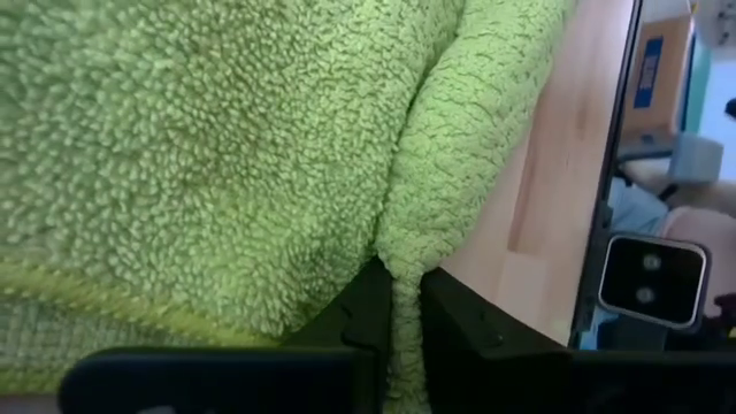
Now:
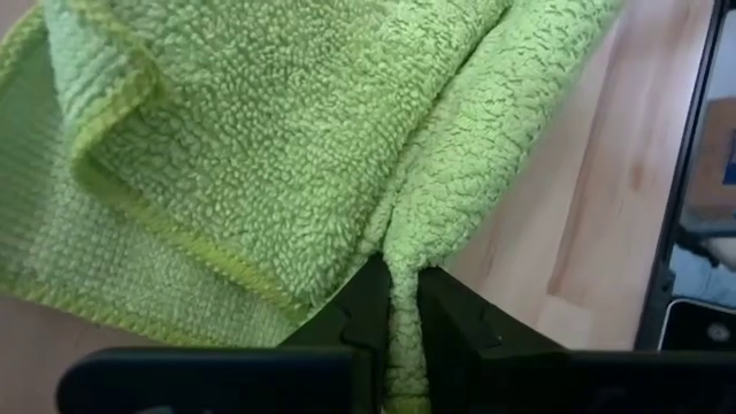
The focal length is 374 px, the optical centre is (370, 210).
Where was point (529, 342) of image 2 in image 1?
on the gripper
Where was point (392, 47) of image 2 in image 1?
out of view
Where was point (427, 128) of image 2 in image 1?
[430, 75]
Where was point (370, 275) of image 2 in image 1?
on the gripper
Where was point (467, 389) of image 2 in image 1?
on the gripper
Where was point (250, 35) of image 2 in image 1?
out of view
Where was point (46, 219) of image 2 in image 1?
out of view
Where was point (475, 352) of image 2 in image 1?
on the gripper
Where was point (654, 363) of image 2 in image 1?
on the gripper
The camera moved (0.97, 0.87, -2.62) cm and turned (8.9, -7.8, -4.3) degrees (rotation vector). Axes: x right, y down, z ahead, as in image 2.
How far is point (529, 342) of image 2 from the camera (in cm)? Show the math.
In image 1: it moves with the camera, so can't triangulate
Depth by eye ≈ 6.0 cm
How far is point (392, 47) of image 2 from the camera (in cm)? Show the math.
In image 1: out of view, so can't triangulate
Depth by eye ≈ 10.0 cm
